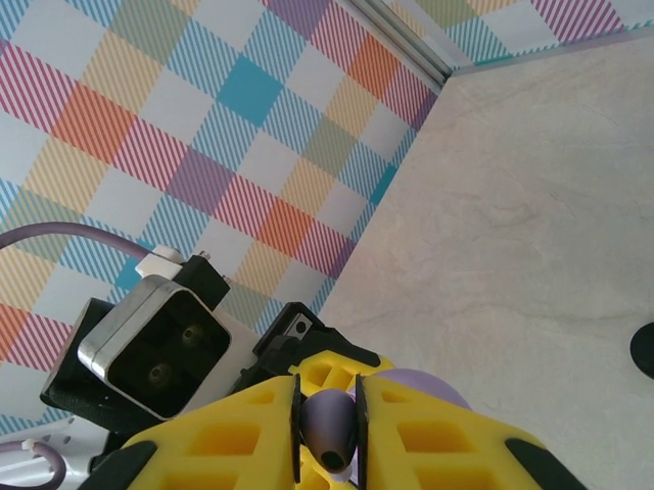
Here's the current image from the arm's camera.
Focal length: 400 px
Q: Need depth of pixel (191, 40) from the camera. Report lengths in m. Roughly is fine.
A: 0.62 m
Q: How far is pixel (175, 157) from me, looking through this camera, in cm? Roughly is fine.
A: 65 cm
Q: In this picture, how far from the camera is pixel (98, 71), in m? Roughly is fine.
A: 0.58 m
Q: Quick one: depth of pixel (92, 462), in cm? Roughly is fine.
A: 27 cm
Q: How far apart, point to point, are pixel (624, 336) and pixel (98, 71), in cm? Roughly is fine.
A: 72 cm
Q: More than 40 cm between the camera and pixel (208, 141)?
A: Yes
